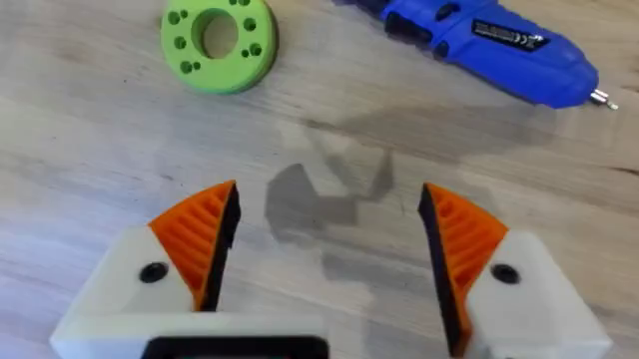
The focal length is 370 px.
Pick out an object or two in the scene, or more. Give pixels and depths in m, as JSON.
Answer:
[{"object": "blue screwdriver", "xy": [479, 39], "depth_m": 0.246}]

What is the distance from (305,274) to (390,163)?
121mm

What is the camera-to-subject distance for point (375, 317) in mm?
315

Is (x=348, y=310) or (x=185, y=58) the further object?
(x=348, y=310)

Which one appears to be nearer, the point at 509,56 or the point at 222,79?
the point at 509,56

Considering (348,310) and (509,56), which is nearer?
(509,56)

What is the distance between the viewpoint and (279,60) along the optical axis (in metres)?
0.304

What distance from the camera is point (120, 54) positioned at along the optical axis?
0.314 metres

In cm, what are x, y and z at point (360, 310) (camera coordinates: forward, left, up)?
(31.5, -3.2, -11.8)

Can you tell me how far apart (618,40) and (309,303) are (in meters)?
0.325

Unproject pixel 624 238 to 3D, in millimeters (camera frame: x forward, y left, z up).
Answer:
(292, -241, -52)

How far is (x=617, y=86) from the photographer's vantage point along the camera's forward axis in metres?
0.283

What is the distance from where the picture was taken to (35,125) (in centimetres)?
32.6

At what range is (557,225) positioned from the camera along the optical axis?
0.296 meters

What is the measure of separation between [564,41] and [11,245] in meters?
0.483

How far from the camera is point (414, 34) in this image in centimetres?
26.6

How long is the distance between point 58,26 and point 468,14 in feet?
1.104

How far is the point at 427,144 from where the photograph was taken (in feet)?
0.982
